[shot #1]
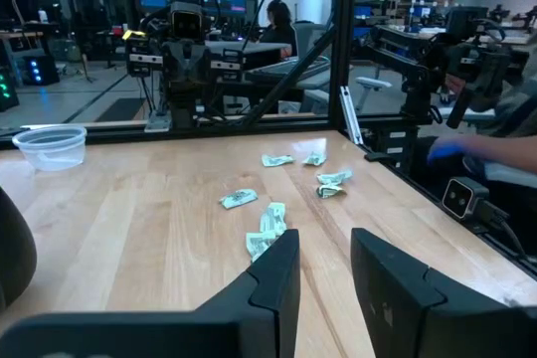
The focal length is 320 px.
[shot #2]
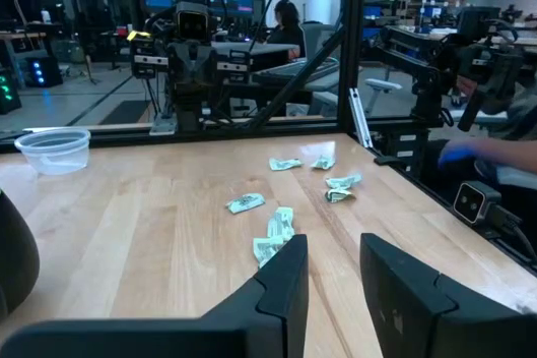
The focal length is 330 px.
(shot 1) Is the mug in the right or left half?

left

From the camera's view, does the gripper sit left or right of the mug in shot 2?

right

